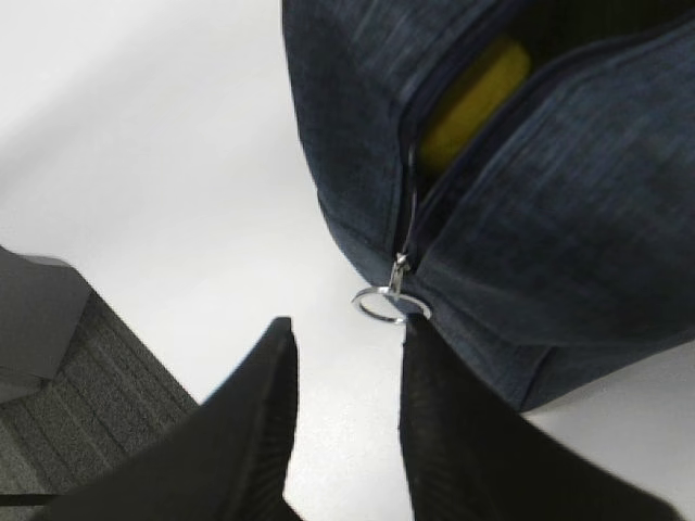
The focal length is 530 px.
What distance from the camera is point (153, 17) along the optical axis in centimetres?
43.7

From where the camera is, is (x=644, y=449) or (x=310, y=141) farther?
(x=644, y=449)

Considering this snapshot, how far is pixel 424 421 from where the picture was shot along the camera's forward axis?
9.1 cm

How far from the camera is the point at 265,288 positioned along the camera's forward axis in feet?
0.97

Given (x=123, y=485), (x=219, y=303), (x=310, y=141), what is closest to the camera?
(x=123, y=485)

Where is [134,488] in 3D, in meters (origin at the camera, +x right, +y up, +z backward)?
(-0.024, -0.028, -0.061)

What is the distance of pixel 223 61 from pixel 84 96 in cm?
11.6

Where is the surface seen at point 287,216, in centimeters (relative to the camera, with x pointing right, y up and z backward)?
(-3.7, 1.4, -31.5)

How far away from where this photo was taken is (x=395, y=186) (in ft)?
0.42

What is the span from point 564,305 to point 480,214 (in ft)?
0.08

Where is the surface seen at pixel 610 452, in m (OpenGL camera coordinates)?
(0.105, -0.085, -0.217)

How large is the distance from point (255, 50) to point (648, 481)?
1.138 feet

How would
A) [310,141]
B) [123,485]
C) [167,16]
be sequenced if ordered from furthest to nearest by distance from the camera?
1. [167,16]
2. [310,141]
3. [123,485]

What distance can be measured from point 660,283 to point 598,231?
0.01 meters

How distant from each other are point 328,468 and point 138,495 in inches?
7.87

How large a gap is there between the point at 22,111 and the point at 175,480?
0.45 m

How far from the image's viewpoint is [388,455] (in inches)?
9.42

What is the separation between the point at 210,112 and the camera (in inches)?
14.61

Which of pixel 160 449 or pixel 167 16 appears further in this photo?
pixel 167 16

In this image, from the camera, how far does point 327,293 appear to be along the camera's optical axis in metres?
0.28

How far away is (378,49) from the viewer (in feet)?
0.36

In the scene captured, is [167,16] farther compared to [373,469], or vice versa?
[167,16]

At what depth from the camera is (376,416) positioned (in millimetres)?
248
